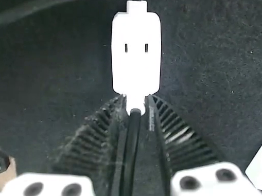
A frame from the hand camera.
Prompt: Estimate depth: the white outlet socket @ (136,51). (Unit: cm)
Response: 13.4 cm

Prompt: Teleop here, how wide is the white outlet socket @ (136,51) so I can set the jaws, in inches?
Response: 1.1 in

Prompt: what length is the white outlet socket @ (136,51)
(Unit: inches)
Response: 2.4 in

